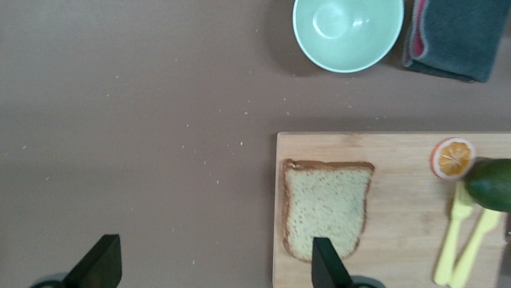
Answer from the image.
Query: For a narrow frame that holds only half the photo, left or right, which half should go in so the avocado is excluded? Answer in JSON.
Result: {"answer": "left"}
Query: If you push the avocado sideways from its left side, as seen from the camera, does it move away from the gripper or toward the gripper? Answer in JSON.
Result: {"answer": "away from the gripper"}
